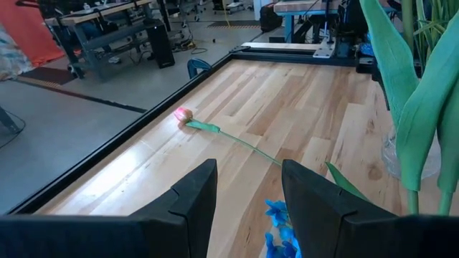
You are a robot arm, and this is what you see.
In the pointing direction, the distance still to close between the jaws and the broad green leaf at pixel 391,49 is 0.6 cm.
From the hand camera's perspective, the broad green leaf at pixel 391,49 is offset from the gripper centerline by 5.4 cm up.
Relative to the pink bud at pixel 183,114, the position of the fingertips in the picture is lower.
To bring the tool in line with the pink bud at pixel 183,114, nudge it left.
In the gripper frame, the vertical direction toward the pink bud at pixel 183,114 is down.
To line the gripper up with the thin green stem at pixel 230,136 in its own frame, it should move 1.2 cm left and 11.7 cm down.
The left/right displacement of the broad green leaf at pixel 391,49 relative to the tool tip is 5.7 cm right.
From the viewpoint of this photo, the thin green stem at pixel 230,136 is 47.5 cm away.
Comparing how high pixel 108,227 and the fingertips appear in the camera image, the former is lower.
